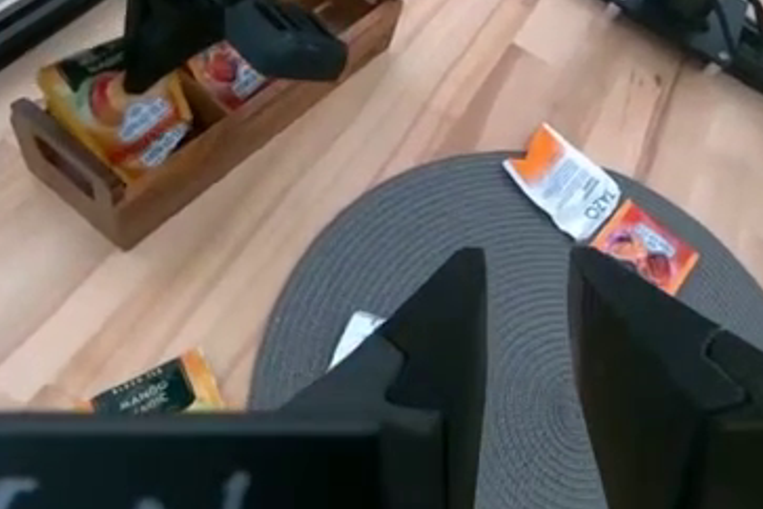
The wooden tray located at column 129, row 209 lies to the gripper's left.
The gripper's remaining advance to be level with the wooden tray is 224 mm.
